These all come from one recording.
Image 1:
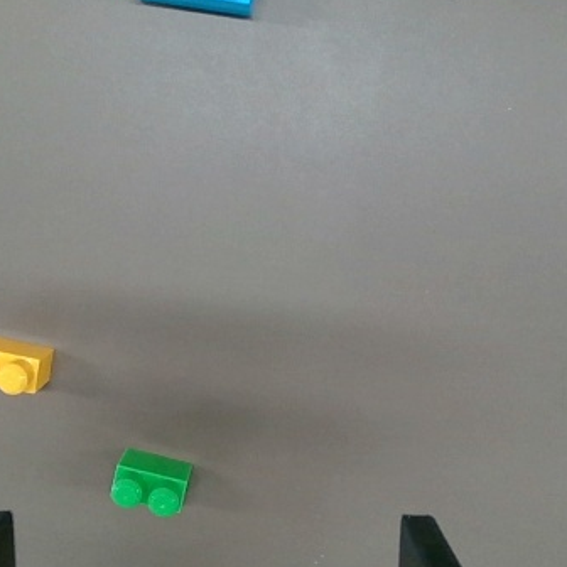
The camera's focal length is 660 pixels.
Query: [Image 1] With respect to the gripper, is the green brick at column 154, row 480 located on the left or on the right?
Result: left
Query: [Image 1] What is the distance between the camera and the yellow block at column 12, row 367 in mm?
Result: 538
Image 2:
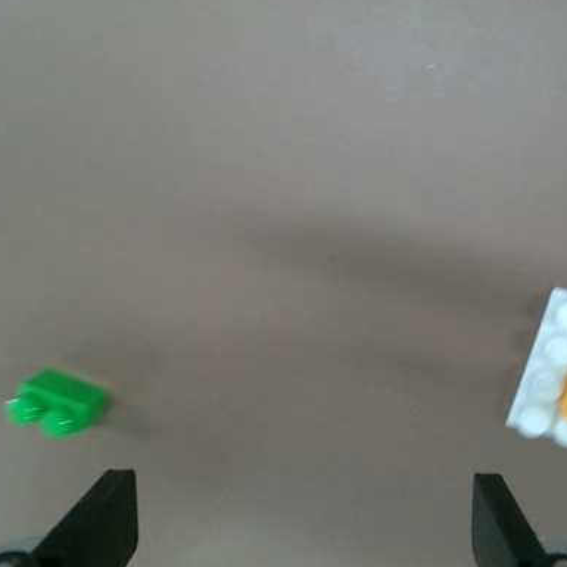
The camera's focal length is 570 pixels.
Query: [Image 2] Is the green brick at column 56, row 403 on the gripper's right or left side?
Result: left
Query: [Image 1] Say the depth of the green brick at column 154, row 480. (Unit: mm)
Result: 559
